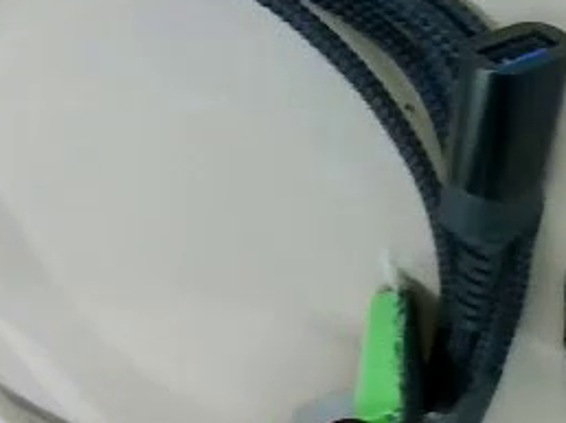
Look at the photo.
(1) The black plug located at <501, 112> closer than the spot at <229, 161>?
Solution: Yes.
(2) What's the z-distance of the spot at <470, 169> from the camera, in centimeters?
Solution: 12 centimeters.
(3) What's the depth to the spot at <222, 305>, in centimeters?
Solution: 17 centimeters.
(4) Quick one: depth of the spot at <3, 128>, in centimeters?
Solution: 16 centimeters.
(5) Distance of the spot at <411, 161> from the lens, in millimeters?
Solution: 139 millimeters.
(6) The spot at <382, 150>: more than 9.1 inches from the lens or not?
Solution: No.
